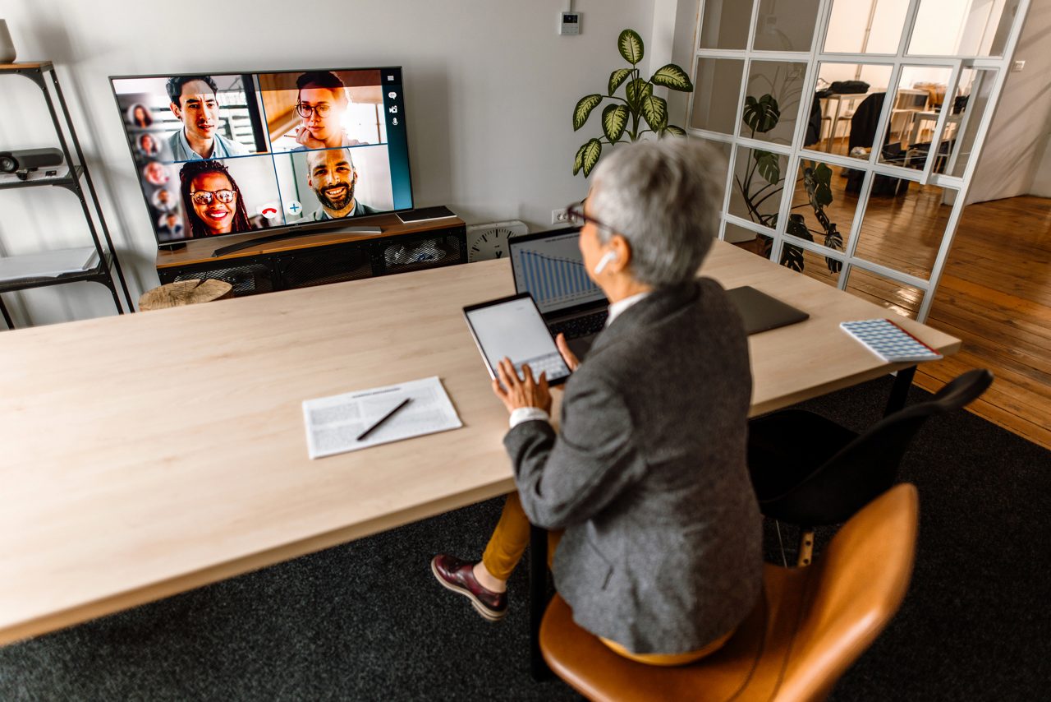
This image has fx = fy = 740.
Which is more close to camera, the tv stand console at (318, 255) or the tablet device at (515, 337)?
The tablet device

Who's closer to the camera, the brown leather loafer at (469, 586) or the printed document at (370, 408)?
The printed document

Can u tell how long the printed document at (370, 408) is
26 cm

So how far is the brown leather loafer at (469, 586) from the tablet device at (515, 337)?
58 cm

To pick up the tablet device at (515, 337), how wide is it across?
16 cm

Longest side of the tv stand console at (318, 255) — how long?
119 cm

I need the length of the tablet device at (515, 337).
24 cm

